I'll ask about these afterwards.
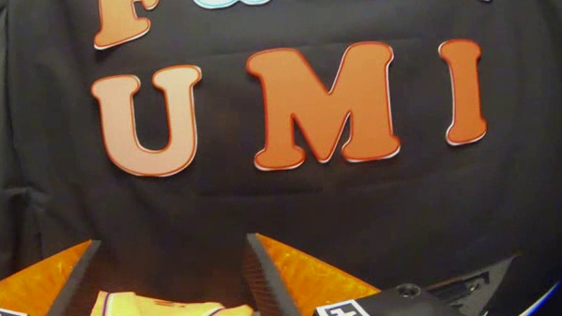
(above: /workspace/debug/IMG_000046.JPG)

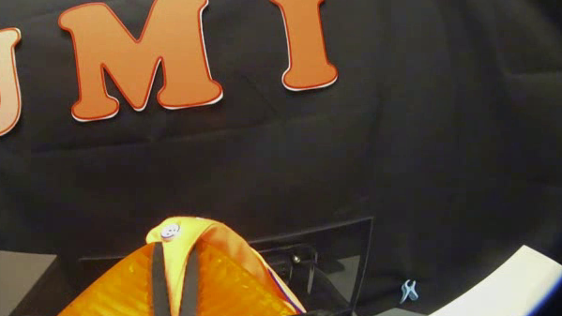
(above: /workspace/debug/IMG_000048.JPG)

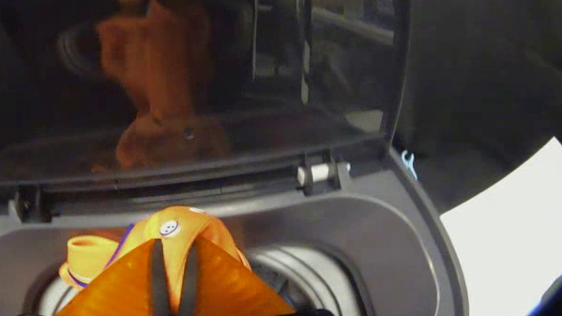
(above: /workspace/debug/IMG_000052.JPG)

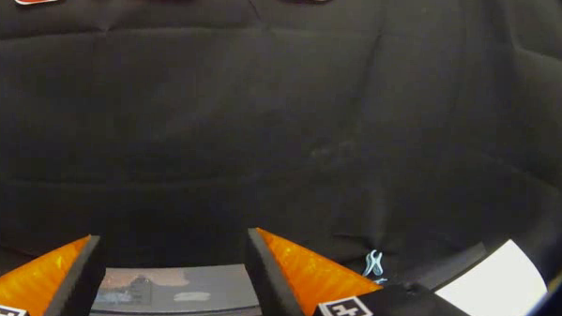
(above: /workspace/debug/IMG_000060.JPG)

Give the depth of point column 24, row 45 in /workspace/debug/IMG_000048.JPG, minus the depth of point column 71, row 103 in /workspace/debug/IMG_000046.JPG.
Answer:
-20.4 cm
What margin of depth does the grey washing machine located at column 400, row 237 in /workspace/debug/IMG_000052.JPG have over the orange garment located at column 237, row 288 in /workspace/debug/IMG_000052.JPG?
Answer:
~12.0 cm
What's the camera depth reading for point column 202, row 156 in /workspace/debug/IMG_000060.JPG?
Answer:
~67.5 cm
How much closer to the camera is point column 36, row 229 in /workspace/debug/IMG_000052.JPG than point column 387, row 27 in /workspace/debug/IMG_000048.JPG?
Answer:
63.9 cm
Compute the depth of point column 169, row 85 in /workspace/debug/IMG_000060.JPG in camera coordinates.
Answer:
~55.8 cm
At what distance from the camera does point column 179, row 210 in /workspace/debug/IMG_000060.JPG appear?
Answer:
~73.3 cm
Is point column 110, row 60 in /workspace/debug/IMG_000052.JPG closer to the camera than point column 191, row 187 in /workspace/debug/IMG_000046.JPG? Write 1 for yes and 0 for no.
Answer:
1
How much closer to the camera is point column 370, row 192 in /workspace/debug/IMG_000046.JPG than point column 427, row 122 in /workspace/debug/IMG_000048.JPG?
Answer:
18.2 cm
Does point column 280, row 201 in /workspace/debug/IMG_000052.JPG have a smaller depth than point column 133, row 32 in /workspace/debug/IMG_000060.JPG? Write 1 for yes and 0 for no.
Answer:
1
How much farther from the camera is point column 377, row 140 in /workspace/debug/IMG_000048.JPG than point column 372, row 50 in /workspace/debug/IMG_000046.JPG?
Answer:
18.7 cm
